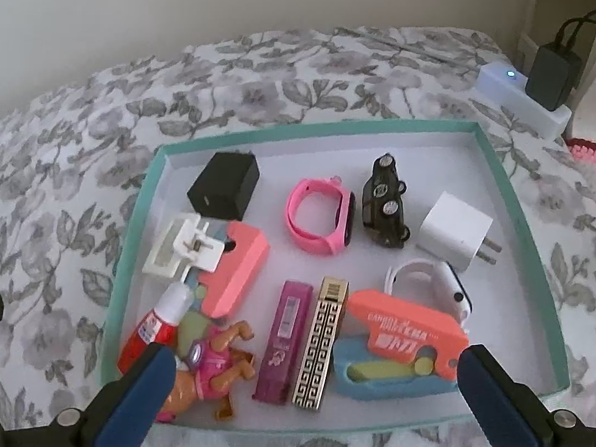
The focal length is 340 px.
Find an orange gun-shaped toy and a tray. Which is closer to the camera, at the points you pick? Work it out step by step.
Orange gun-shaped toy: pixel (404, 326), depth ≈ 16.8 cm
Tray: pixel (131, 243), depth ≈ 23.4 cm
Depths: 16.8 < 23.4
Answer: orange gun-shaped toy
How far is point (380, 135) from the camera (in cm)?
28.0
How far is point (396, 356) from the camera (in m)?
0.17
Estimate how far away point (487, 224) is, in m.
0.21
